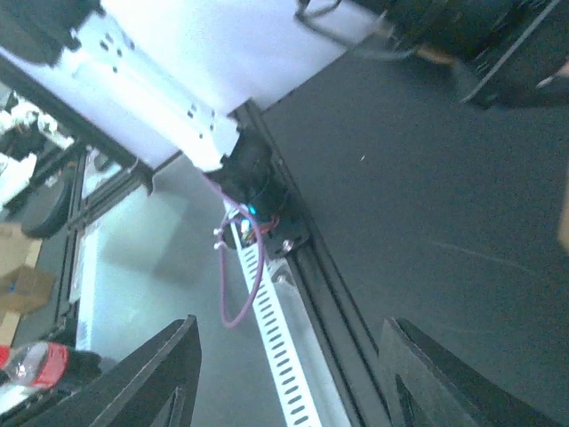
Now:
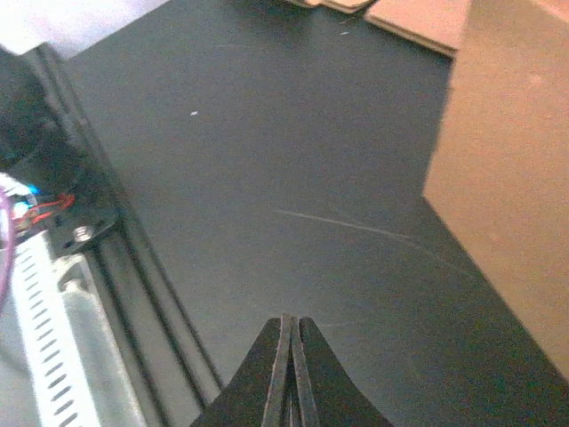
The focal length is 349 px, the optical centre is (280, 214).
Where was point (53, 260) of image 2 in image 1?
[268, 261]
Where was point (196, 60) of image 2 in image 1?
[363, 113]
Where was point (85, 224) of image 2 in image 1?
[289, 238]
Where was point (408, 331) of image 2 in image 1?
[526, 343]
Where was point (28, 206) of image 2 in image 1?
[249, 223]
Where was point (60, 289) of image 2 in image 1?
[274, 281]
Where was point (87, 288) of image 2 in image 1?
[290, 282]
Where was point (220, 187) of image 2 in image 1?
[382, 218]
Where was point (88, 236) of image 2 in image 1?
[290, 247]
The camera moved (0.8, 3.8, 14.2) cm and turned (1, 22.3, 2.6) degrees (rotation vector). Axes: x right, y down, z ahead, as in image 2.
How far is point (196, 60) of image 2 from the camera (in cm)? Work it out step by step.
Same point in image 1: (363, 113)
Lens distortion: small
Without the rotation = (363, 113) rotated by (-1, -22.3, -2.6) degrees = (221, 120)
Parallax in y = 120 − 60 = 60 px
Pixels from centre = 120 − 214 = -94 px
Depth = (focal length × move down − pixels from centre × move ahead) / parallax = (349 × 3.8 − (-94) × 14.2) / 60 = (1326.2 − (-1334.8)) / 60 = 2661 / 60 = 44.4 cm
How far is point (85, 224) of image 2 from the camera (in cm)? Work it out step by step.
Same point in image 1: (289, 238)
Lens distortion: small
Without the rotation = (289, 238) rotated by (-1, -22.3, -2.6) degrees = (149, 249)
Parallax in x = 149 − 85 = 64 px
Pixels from centre = 149 − 280 = -131 px
Depth = (focal length × move right − pixels from centre × move ahead) / parallax = (349 × 0.8 − (-131) × 14.2) / 64 = (279.2 − (-1860.2)) / 64 = 2139.4 / 64 = 33.4 cm
